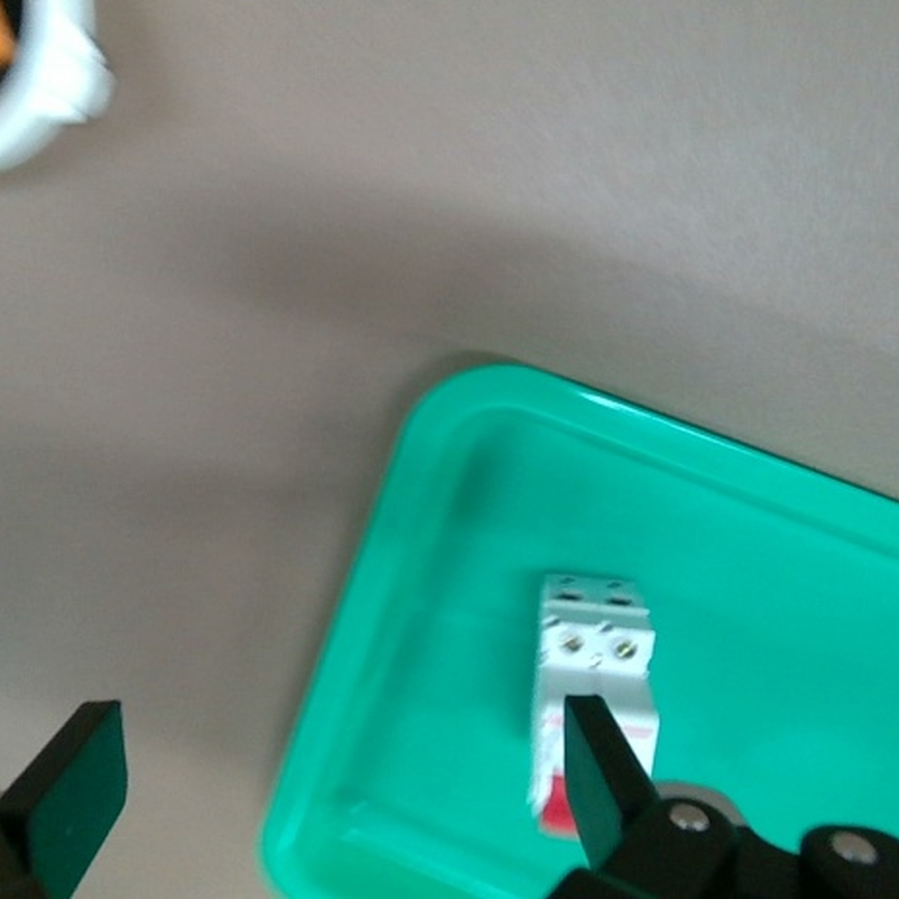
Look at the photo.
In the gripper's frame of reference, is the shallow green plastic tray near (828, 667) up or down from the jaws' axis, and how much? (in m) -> down: 0.043 meters
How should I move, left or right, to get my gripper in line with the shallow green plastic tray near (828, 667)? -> right
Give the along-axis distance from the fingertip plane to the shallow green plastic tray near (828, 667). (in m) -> 0.116 meters
